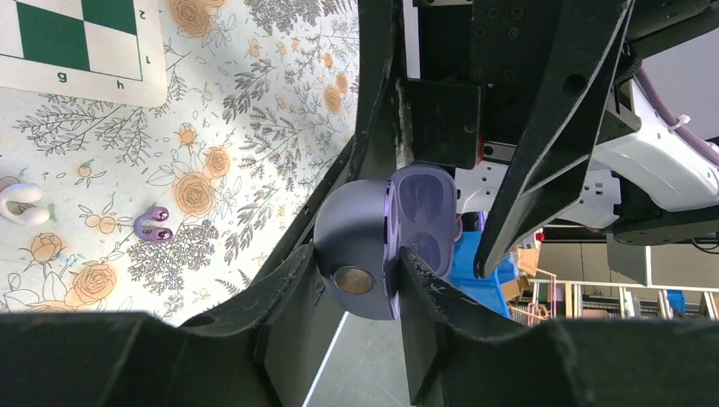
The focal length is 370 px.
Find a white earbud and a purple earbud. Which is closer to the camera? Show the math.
White earbud: at (19, 192), depth ≈ 22.4 cm
Purple earbud: at (158, 235), depth ≈ 29.4 cm
Depths: 22.4 < 29.4
Closer to the camera: white earbud
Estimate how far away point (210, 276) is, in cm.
34.4
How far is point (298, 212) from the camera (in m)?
0.450
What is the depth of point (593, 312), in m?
3.875
